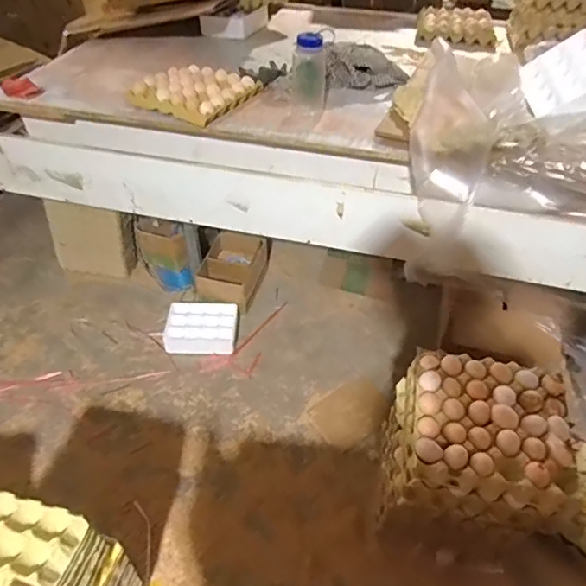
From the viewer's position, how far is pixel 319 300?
182.0 centimetres

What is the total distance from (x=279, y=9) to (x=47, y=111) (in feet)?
3.830

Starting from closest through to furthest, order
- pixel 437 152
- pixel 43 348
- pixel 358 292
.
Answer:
1. pixel 437 152
2. pixel 43 348
3. pixel 358 292

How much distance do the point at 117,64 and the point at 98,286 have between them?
81.5 centimetres

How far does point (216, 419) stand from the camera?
1473 mm

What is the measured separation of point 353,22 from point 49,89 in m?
1.282

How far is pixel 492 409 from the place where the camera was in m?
0.912

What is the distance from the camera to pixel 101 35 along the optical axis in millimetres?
1772

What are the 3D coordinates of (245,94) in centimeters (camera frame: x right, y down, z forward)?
(-13.5, -55.9, 136.5)

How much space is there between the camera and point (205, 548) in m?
1.226

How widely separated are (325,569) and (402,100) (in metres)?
1.212

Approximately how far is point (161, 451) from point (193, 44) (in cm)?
143.0

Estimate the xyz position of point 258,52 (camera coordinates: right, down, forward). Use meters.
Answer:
(-0.114, -0.806, 1.622)

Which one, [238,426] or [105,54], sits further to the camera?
[105,54]

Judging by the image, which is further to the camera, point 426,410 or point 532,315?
point 532,315

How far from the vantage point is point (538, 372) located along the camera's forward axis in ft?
3.176

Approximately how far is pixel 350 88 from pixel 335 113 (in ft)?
0.458

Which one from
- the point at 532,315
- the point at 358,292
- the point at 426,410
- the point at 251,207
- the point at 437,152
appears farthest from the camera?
the point at 358,292

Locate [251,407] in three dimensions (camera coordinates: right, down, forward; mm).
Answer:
(-128, 357, 1513)

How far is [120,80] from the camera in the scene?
1.510m

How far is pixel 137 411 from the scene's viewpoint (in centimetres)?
147.5

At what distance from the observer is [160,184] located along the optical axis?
4.104 ft

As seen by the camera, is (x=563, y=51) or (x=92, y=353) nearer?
(x=563, y=51)
